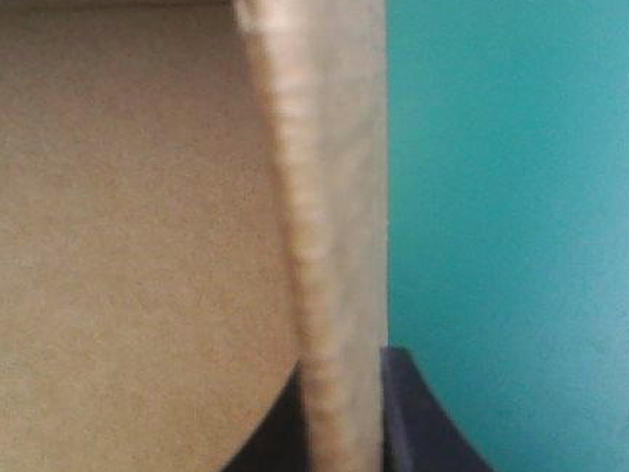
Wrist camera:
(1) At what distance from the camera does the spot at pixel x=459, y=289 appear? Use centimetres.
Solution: 40.1
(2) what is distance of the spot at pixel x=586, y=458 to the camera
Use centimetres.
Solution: 34.1
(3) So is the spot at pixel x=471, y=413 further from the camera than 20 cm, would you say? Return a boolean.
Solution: true
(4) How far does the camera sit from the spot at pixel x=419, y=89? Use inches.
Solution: 18.5
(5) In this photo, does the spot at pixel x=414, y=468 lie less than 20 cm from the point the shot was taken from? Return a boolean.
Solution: true
